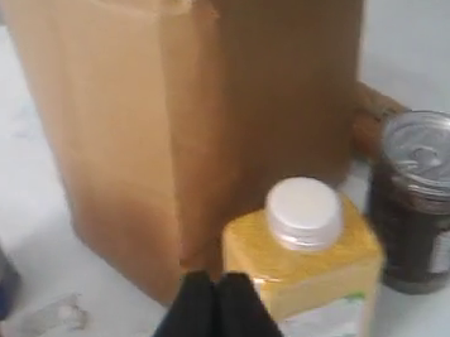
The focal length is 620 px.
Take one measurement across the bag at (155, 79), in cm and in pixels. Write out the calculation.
Real size ≈ 23.4 cm
Endpoints: (41, 118), (362, 9)
Apparent size = √((362 − 41)² + (118 − 9)²) = 339 px
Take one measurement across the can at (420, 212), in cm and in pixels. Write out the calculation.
Real size ≈ 13.5 cm
Endpoints: (401, 290), (445, 114)
Apparent size = √((445 − 401)² + (290 − 114)²) = 181 px
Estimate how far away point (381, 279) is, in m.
0.475
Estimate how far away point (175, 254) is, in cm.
41.4
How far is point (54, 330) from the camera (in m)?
0.463
